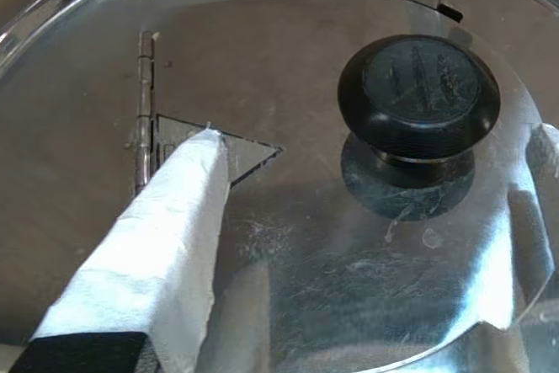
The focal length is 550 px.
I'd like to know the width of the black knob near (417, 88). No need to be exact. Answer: approximately 0.04 m
